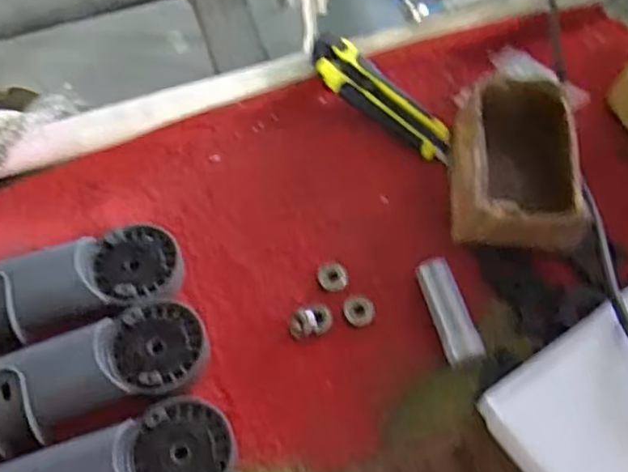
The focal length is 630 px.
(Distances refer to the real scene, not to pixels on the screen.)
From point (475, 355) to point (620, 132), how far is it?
0.243 metres

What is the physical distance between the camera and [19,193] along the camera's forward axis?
1.713 feet

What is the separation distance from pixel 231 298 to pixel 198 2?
383mm

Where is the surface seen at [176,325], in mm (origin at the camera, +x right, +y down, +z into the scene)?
(-94, 61, 427)

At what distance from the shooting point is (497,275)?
463 millimetres

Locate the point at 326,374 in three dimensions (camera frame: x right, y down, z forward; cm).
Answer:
(0.9, 9.6, 43.4)

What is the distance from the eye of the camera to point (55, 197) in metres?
0.519

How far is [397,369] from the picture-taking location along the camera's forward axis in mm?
432

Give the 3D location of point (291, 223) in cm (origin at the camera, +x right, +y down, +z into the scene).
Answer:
(-1.8, -1.0, 49.7)

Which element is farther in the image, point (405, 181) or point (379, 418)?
point (405, 181)

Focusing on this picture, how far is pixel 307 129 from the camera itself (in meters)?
0.547

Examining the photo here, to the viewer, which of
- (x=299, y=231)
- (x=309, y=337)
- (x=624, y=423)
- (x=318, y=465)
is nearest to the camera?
(x=624, y=423)

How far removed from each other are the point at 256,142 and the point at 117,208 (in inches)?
5.12

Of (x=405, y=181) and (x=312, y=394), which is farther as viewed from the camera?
(x=405, y=181)

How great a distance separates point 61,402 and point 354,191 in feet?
0.875

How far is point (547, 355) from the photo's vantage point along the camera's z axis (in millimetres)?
385

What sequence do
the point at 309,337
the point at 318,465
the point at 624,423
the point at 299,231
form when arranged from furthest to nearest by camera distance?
the point at 299,231, the point at 309,337, the point at 318,465, the point at 624,423

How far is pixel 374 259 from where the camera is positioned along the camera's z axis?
1.574 feet

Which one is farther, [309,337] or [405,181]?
[405,181]

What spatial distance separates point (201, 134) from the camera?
1.762ft

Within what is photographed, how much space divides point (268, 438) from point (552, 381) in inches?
7.15

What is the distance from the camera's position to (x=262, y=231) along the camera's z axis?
49.4cm

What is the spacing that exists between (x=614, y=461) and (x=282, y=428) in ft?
0.651
